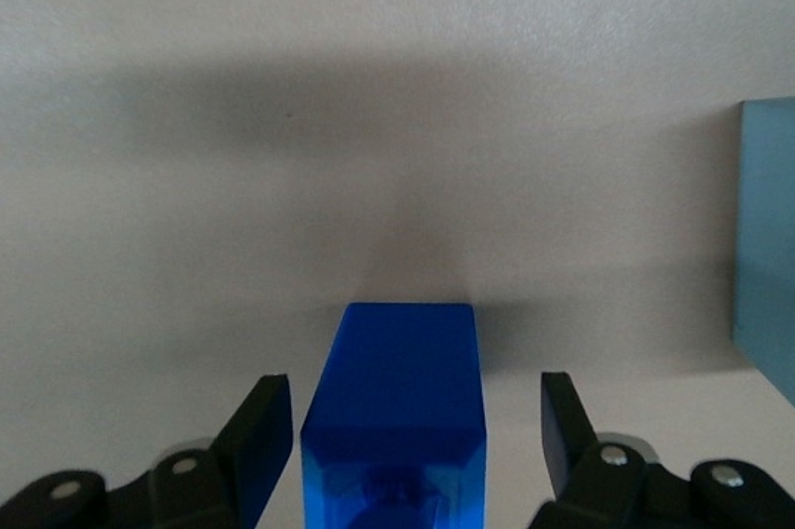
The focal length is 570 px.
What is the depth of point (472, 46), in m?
0.183
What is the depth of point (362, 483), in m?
0.119
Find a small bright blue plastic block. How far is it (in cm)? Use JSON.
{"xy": [395, 424], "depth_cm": 12.4}
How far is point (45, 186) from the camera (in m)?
0.190
